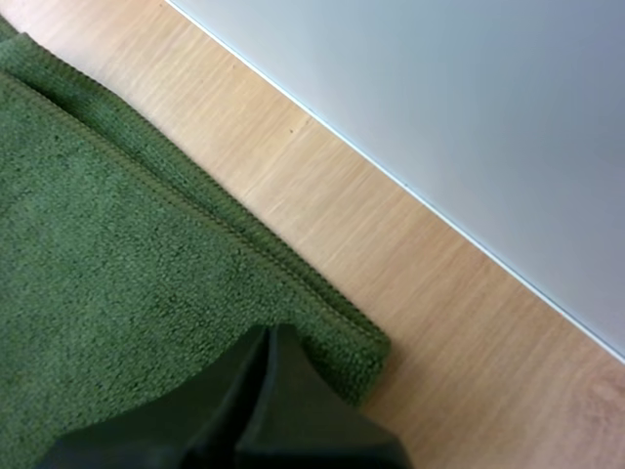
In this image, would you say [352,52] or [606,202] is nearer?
[606,202]

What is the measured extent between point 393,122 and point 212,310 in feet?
0.299

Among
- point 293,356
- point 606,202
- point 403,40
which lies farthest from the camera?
point 403,40

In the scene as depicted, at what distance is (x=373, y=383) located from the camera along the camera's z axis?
112 mm

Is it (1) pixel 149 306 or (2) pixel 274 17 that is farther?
(2) pixel 274 17

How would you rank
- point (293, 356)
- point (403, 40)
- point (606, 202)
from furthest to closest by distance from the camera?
point (403, 40), point (606, 202), point (293, 356)

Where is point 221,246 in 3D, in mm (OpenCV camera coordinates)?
(-33, 3, 130)

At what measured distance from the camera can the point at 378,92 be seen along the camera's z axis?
140 millimetres

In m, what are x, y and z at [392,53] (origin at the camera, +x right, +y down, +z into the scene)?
(0.028, -0.070, 0.142)

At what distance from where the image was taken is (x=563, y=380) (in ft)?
0.348

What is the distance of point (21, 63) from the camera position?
0.159 meters

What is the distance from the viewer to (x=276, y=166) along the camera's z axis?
0.141 m

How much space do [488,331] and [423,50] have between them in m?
0.102

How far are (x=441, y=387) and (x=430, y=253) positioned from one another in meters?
0.041

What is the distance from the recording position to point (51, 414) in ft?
0.408

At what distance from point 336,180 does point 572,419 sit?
100mm

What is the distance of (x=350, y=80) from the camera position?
144 millimetres

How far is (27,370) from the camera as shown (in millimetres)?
130

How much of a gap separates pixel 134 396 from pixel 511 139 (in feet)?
0.494

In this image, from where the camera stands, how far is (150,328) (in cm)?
12.7

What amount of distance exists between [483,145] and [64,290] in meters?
0.157

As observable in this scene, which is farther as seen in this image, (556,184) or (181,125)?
(181,125)

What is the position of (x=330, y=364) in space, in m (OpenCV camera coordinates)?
(0.004, 0.038, 0.113)
